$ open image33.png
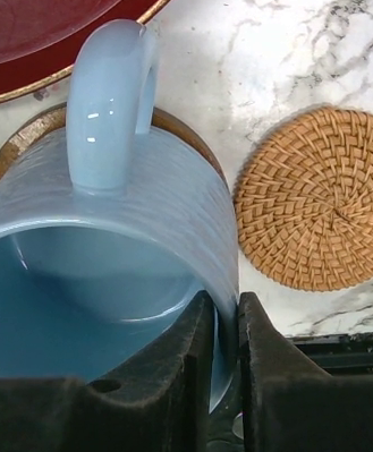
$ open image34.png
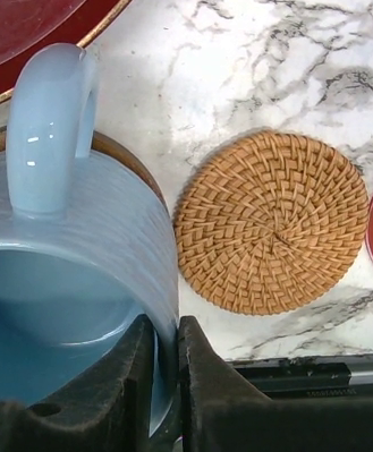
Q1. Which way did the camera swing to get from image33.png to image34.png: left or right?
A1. right

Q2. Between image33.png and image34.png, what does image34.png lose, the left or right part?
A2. left

